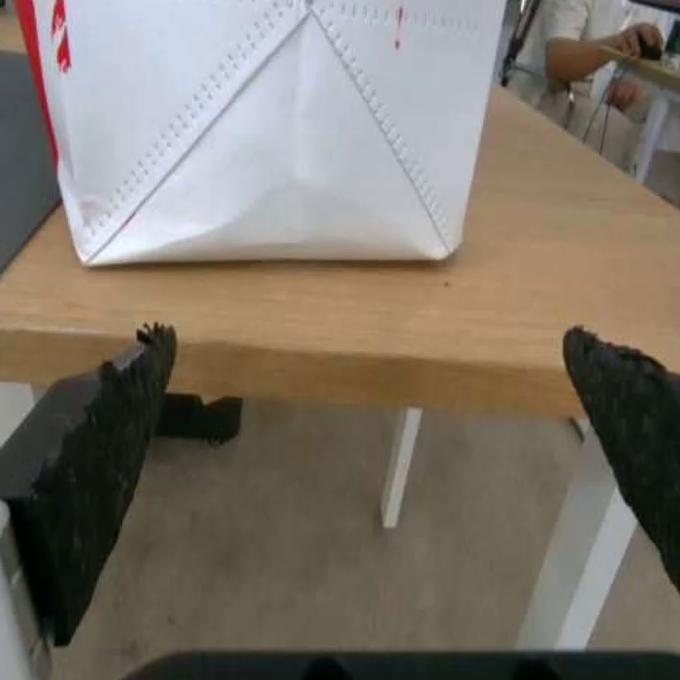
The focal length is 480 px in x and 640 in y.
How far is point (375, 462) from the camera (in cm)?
133.8
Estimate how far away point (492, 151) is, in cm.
47.1
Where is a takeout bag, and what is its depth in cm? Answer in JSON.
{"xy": [230, 126], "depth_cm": 22.0}
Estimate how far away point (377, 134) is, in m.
0.240
